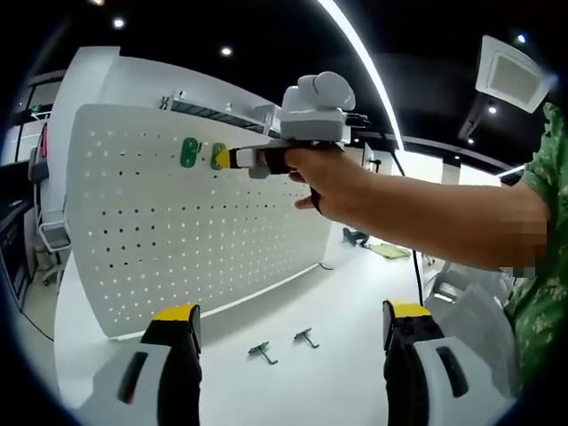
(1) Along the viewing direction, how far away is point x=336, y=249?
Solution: 87.9 centimetres
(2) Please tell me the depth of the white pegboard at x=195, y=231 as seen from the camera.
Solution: 28.2 centimetres
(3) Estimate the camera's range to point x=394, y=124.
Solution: 302.4 centimetres
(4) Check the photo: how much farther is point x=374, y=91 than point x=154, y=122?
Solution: 247.9 centimetres
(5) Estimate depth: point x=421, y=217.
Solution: 13.0 centimetres
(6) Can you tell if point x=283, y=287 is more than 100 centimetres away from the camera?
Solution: no
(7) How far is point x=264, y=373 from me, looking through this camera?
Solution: 22.4 centimetres
